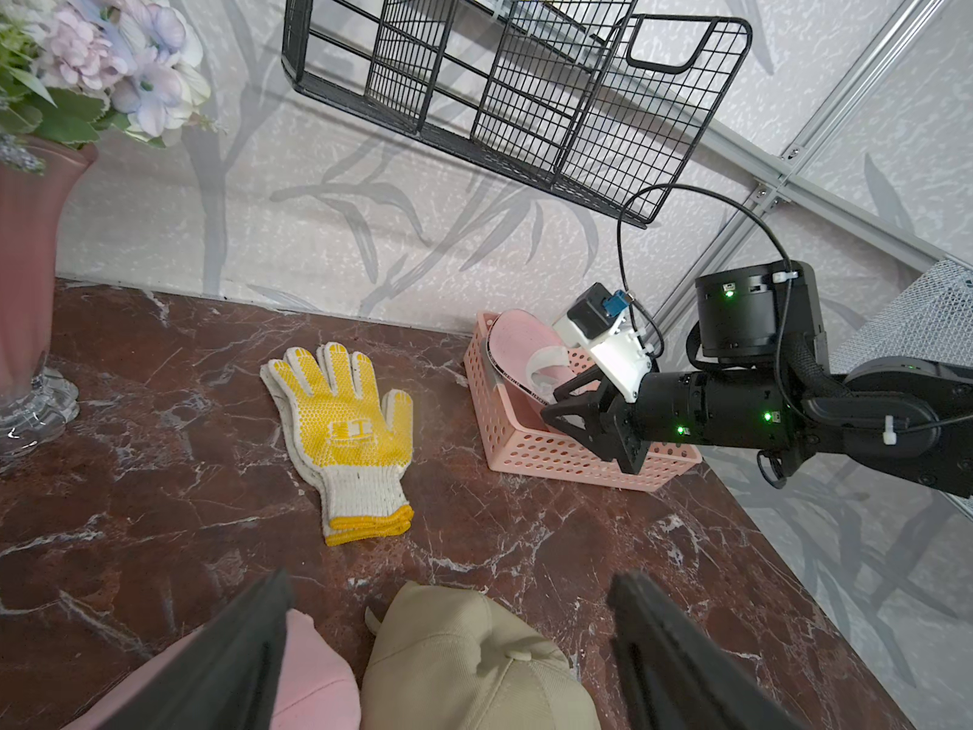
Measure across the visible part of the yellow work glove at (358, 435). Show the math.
Real span ≈ 14.0 cm
Edges: (292, 459), (412, 417)
Span in the image = √((412 − 292)² + (459 − 417)²) = 127 px
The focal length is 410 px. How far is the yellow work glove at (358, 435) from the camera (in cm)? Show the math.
Distance from the camera = focal length × real span / span in the image = 410 × 14.0 / 127 = 45.2 cm
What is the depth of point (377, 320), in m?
0.65
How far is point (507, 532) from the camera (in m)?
0.44
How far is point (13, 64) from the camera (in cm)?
17.4
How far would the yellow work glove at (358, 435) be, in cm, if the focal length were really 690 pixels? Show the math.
Distance from the camera = focal length × real span / span in the image = 690 × 14.0 / 127 = 76.1 cm
